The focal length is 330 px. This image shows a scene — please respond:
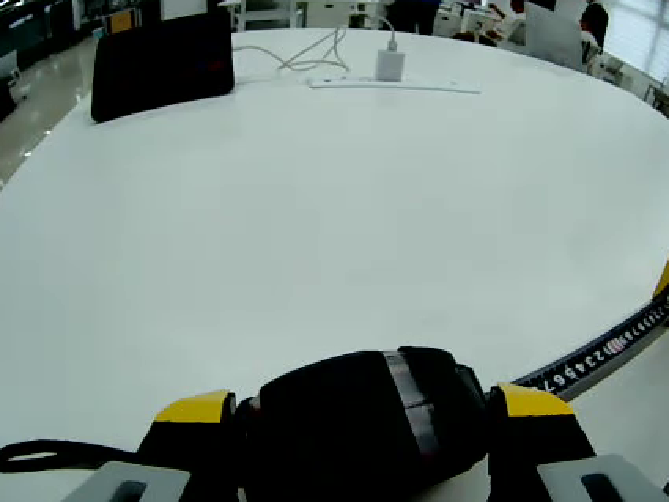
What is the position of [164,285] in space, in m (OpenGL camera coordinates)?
(-0.111, -0.024, -0.199)

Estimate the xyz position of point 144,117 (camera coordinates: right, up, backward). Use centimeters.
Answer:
(-26.7, 17.4, -38.0)

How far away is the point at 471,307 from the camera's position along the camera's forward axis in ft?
0.639

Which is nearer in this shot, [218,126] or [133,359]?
[133,359]

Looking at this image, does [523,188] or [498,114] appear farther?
[498,114]

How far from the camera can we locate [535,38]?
3.365 feet

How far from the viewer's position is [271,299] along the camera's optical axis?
19.6 cm

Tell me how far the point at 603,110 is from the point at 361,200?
0.793m

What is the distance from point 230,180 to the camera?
279mm

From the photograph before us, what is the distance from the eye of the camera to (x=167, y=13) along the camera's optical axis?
3.727 metres

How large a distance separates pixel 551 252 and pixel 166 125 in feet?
1.433

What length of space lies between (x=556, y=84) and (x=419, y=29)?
7.378 ft

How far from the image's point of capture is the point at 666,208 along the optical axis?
292mm

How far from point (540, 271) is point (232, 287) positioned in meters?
0.216

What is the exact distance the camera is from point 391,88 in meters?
0.468

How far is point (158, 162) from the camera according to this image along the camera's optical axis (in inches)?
11.75

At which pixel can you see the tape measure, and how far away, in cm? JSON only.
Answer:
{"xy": [367, 436], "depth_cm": 7.0}
